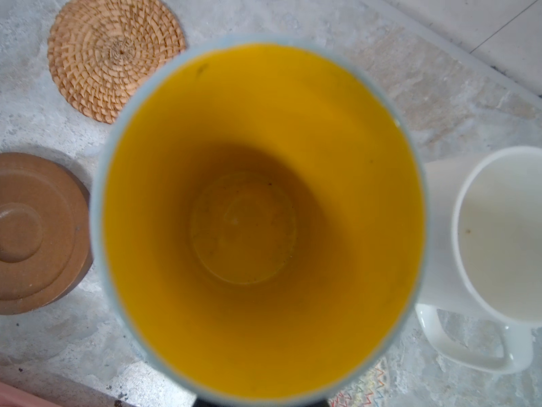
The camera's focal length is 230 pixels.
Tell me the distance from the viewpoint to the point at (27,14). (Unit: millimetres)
181

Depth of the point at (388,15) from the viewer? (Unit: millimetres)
236

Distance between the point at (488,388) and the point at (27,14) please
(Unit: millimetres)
500

